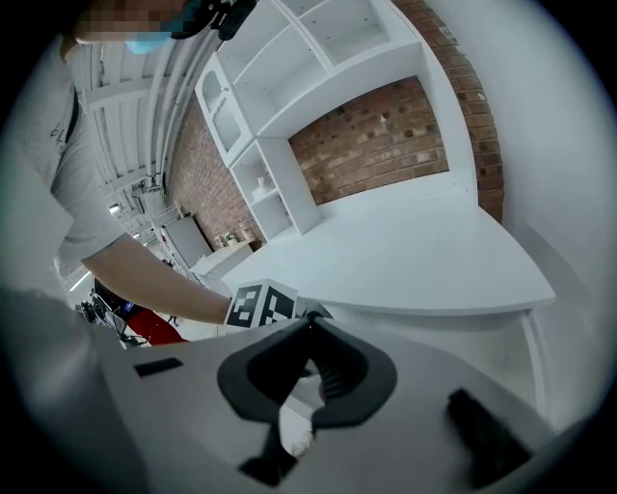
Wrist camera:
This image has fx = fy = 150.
- distance from camera to pixel (300, 325): 10 cm.
- camera depth of pixel (220, 189): 143 cm.
- pixel (424, 318) range from camera: 25 cm.
- range delta pixel (214, 166) minus pixel (282, 224): 29 cm.
- point-to-point distance pixel (331, 127)–pixel (300, 325): 89 cm.
- additional distance pixel (331, 127) beyond pixel (426, 142): 18 cm.
